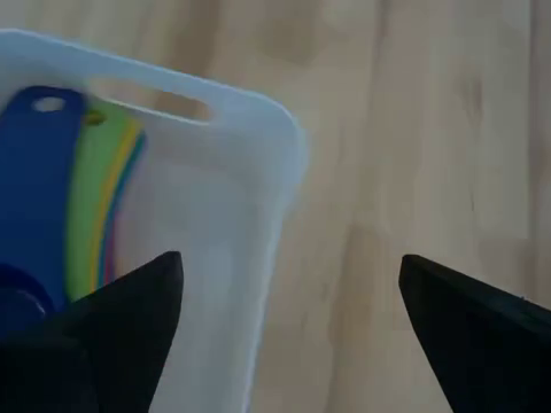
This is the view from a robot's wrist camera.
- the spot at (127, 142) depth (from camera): 5.6 in
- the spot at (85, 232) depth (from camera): 4.9 in
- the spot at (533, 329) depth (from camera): 2.6 in
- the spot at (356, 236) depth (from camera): 9.0 in
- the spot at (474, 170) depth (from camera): 10.5 in
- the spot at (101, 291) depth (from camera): 3.0 in
